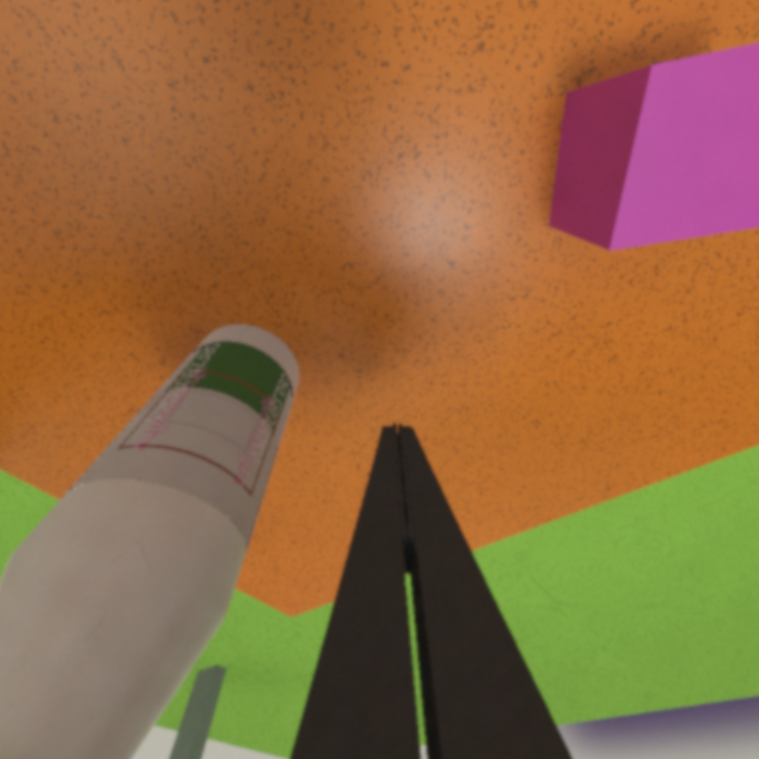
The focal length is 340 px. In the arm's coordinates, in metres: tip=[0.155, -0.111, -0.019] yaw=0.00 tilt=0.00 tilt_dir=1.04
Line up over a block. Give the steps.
Block: at (689, 141)
Going straight down, the gripper lands at: (389, 374)
Gap right in the picture ≈ 0.060 m
Gap up in the picture ≈ 0.083 m
Picture right, in the arm's axes = (cos(yaw), sin(yaw)) = (cos(0.00), sin(0.00)) = (1.000, 0.000)
Picture up, in the arm's axes = (-sin(yaw), cos(yaw)) = (0.000, 1.000)
Move = gap right × picture right + gap up × picture up = 0.060 × (1.000, 0.000) + 0.083 × (0.000, 1.000) = (0.060, 0.083) m
Target = tip + move = (0.155, -0.111) + (0.060, 0.083) = (0.215, -0.028) m
Length of the move = √(0.060² + 0.083²) = 0.102 m
Lined up before the move (within 0.02 m)? 0.102 ≥ 0.02, so no
